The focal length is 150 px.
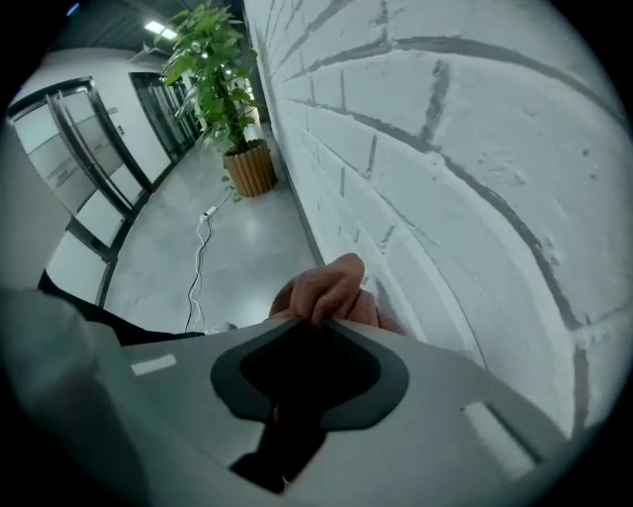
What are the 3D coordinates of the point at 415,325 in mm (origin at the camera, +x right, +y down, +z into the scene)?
(101, 76, 127)

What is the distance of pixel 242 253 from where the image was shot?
0.892 m

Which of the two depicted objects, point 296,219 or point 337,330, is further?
point 296,219

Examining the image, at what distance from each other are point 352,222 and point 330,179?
9.6 centimetres

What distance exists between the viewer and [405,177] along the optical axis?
9.4cm

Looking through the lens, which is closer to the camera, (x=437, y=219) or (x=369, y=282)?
(x=437, y=219)

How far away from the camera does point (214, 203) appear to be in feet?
3.989

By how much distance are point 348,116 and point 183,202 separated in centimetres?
201.3

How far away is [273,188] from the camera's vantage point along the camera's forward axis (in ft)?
3.908

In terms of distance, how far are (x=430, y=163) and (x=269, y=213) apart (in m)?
1.084

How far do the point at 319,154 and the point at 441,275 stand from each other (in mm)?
286

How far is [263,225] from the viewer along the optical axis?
996 mm

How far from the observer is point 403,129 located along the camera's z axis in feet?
0.248

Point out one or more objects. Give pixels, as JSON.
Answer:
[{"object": "cloth", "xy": [332, 289]}]

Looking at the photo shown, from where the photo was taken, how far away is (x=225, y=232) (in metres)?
1.006

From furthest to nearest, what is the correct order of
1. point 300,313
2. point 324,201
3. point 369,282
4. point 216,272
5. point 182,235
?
point 182,235 → point 216,272 → point 324,201 → point 369,282 → point 300,313

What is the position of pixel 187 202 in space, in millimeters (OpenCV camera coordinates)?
(-1440, -533, 1317)

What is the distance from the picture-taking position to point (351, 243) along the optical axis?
25.9 cm
